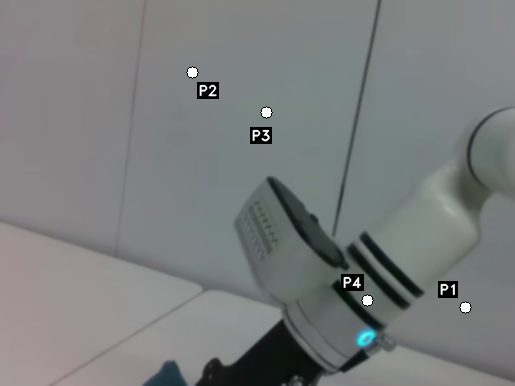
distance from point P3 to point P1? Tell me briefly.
Around 42.4 centimeters, point to point.

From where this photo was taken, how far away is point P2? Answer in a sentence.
It's roughly 89.7 centimeters from the lens.

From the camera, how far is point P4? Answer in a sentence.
Its depth is about 39.2 centimeters.

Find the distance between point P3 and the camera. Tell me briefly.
About 86.2 centimeters from the camera.

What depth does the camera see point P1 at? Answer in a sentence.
It's about 79.0 centimeters away.

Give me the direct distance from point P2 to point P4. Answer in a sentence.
That's roughly 60.7 centimeters.

